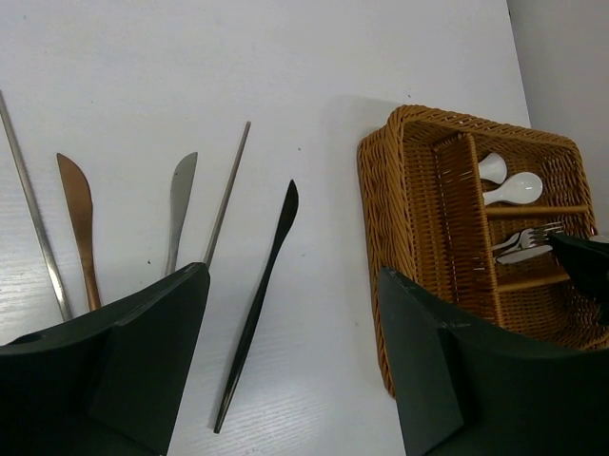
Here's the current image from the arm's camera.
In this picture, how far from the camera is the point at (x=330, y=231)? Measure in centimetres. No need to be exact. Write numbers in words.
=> thirty-five centimetres
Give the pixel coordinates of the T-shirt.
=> no T-shirt visible
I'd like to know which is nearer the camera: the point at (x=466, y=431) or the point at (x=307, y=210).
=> the point at (x=466, y=431)
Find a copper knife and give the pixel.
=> (x=81, y=223)
